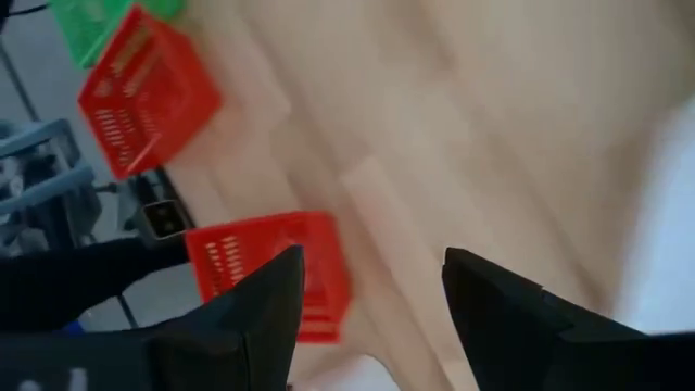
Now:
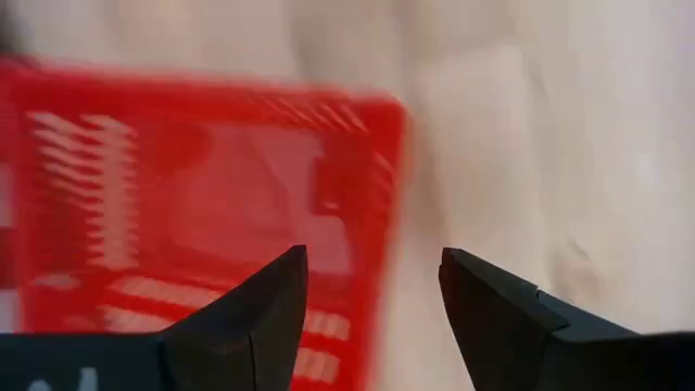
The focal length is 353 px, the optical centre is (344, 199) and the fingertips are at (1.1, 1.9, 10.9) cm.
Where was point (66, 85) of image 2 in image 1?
[212, 232]
